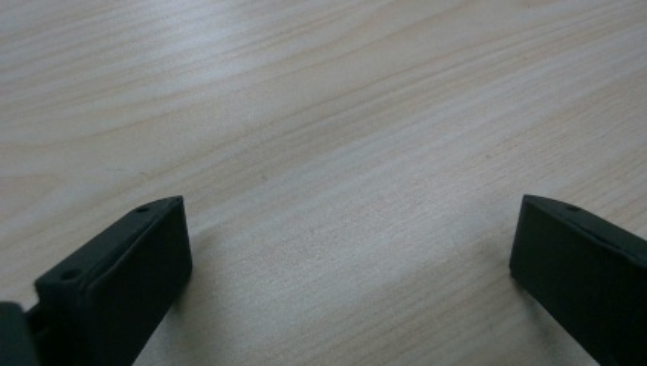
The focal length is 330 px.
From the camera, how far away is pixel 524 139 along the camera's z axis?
0.125m

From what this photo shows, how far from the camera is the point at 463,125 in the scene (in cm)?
12.8

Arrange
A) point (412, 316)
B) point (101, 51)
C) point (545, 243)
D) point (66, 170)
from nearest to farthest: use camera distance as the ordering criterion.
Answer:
point (545, 243), point (412, 316), point (66, 170), point (101, 51)

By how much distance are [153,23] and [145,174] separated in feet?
0.275

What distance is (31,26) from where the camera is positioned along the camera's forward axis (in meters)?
0.152

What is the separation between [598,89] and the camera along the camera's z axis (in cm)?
13.8

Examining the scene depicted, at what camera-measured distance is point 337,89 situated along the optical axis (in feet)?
0.446

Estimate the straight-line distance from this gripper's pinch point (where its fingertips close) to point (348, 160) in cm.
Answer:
1.6

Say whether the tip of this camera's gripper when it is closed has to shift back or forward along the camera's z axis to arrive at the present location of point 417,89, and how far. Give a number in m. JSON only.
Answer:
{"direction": "forward", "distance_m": 0.024}

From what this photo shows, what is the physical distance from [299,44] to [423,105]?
0.062 m

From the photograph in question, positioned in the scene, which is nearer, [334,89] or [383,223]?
[383,223]

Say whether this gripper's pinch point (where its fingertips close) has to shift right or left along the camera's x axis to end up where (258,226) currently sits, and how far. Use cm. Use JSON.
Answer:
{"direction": "left", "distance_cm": 3.1}

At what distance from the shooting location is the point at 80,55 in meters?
0.144

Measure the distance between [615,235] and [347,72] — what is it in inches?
4.20

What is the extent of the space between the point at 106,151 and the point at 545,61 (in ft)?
0.608

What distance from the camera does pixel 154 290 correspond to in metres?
0.070

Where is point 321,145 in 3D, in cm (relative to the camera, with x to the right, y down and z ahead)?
(0.0, -1.4, 12.3)

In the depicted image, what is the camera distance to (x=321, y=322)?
3.70 inches

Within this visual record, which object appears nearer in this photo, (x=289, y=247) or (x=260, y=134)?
(x=289, y=247)

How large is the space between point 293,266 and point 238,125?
0.058 meters

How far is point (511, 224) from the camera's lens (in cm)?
10.9

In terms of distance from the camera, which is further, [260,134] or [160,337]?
[260,134]

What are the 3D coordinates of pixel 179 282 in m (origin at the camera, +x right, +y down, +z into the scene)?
(-0.036, 0.025, 0.083)

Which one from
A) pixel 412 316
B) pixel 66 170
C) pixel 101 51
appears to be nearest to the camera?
pixel 412 316

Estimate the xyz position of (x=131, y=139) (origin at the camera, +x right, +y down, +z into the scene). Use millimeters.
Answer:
(-71, -16, 123)

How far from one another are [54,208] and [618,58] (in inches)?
9.22

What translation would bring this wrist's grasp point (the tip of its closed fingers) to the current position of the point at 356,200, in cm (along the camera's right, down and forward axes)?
(0.1, 0.0, 0.0)
